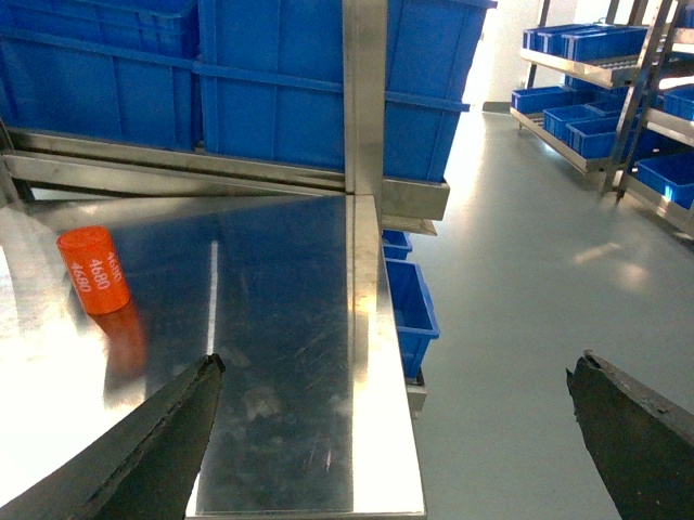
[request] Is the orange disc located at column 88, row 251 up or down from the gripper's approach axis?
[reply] It's down in the gripper's frame.
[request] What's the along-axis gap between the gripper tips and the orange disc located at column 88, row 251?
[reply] 299 millimetres from the fingertips.
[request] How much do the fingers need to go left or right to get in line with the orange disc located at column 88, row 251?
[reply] Close to 278 millimetres to the left.
